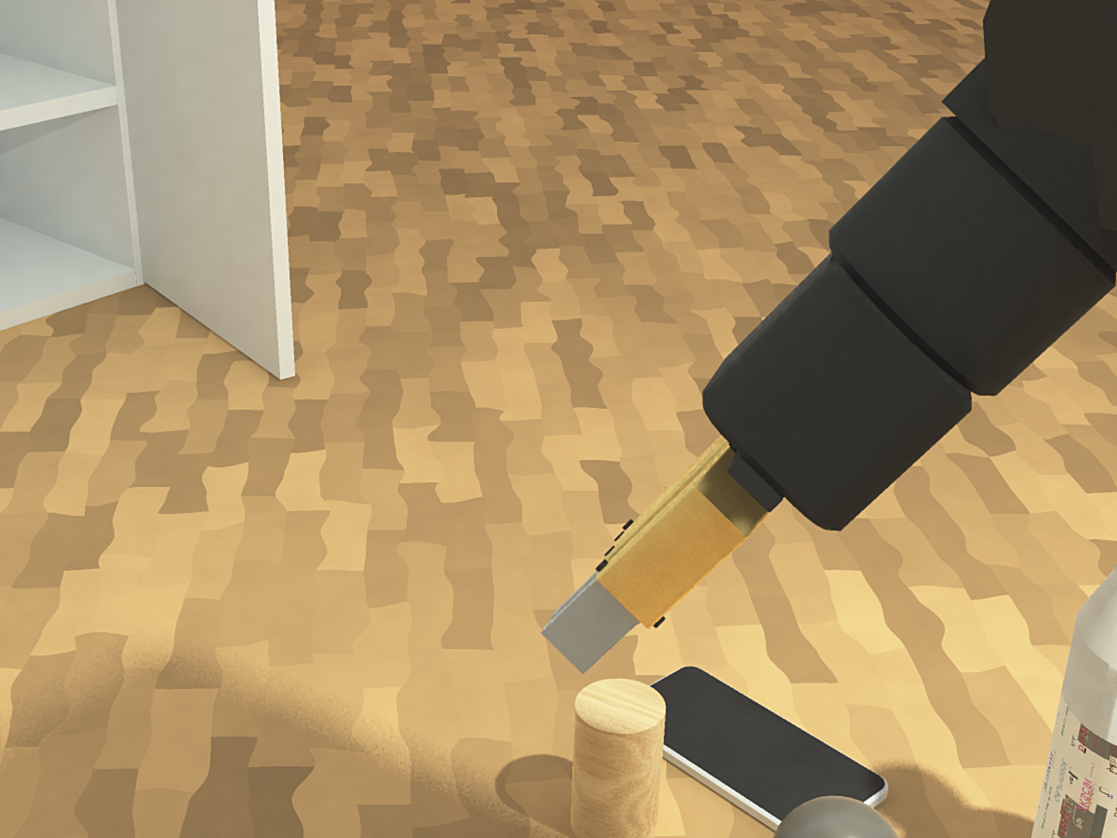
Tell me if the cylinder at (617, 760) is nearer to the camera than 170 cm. yes
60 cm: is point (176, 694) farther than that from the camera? yes
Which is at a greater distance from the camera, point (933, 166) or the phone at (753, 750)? the phone at (753, 750)
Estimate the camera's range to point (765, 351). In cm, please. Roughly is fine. 45 cm
